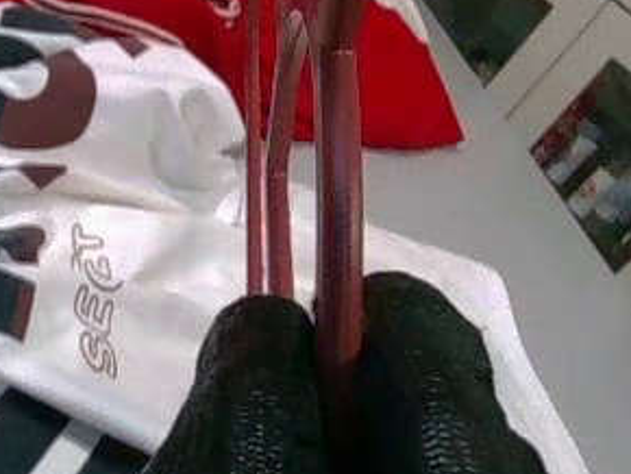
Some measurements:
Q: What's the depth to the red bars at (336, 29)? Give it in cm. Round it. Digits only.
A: 8
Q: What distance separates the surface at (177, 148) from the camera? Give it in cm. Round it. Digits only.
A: 43
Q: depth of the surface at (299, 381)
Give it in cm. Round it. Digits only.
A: 7
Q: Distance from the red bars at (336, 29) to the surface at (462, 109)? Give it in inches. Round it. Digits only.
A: 37
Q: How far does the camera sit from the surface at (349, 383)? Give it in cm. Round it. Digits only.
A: 8
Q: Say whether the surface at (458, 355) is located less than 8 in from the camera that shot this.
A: yes
